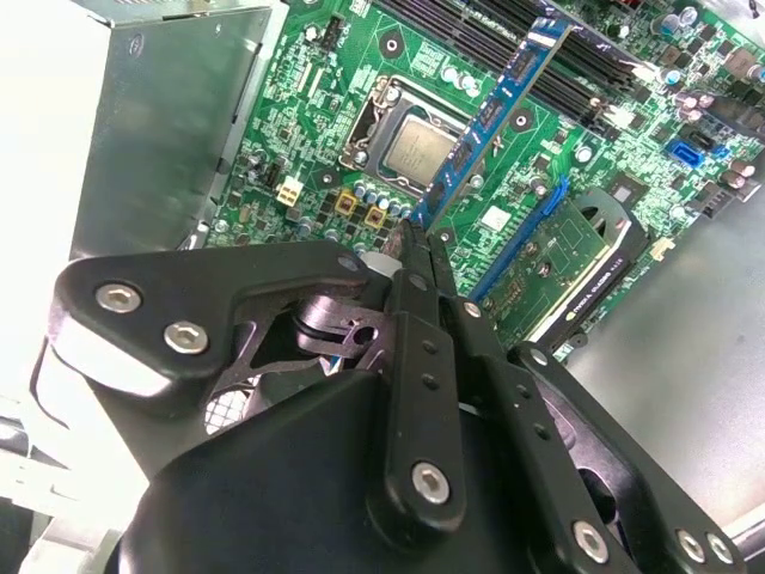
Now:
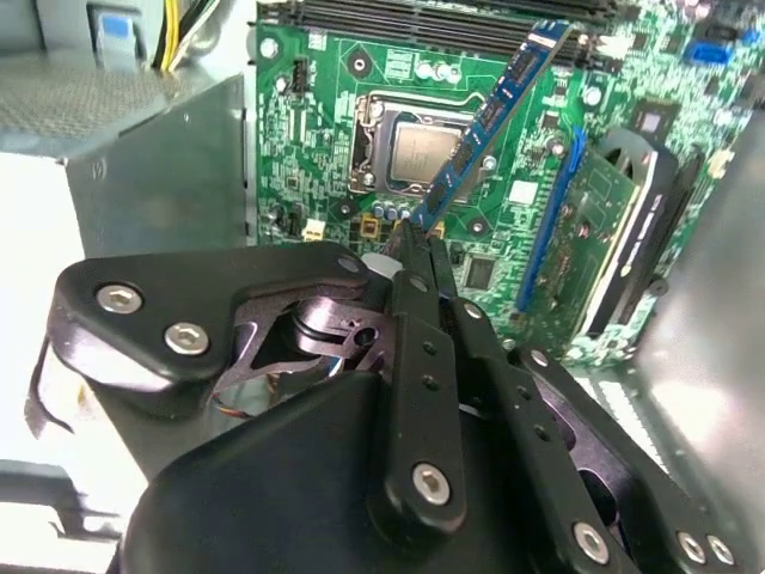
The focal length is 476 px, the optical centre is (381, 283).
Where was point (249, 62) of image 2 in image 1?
[282, 1]
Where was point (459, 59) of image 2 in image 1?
[484, 76]
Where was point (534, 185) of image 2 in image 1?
[507, 216]
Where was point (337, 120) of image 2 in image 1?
[351, 89]
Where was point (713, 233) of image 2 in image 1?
[637, 306]
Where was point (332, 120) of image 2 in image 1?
[346, 88]
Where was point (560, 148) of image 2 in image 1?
[542, 190]
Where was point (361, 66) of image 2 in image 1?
[392, 47]
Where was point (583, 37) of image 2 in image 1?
[595, 100]
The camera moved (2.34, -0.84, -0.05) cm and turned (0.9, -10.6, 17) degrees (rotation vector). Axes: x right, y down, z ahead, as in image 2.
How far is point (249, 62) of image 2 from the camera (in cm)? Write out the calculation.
Same point in image 1: (282, 1)
Lens distortion: small
Corrected for the turn = (282, 1) rotated by (-0.9, 10.6, -17) degrees = (298, 47)
Disparity in x = 298 - 249 = 49 px
Pixels from centre = 298 - 381 = -83 px
Depth = (focal length × move right - pixels from centre × move ahead) / disparity = (476 × 2.34 - (-83) × (-0.05)) / 49 = (1113.84 - 4.15) / 49 = 1109.69 / 49 = 22.6 cm
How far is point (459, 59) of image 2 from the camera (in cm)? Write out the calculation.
Same point in image 1: (484, 76)
Lens distortion: small
Corrected for the turn = (484, 76) rotated by (-0.9, 10.6, -17) degrees = (510, 40)
Disparity in x = 510 - 459 = 51 px
Pixels from centre = 510 - 381 = 129 px
Depth = (focal length × move right - pixels from centre × move ahead) / disparity = (476 × 2.34 - 129 × (-0.05)) / 51 = (1113.84 - (-6.45)) / 51 = 1120.29 / 51 = 22.0 cm
